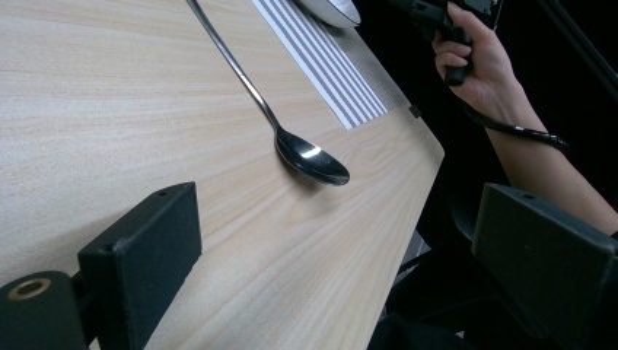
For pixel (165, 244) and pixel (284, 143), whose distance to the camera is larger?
Farther: pixel (284, 143)
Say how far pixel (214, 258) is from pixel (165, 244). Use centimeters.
It's about 4.8 cm.
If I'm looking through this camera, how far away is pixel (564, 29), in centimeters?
Approximately 103.5 cm.
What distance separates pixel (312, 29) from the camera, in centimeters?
It's about 35.8 cm away.
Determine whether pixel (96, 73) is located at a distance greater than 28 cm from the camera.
No
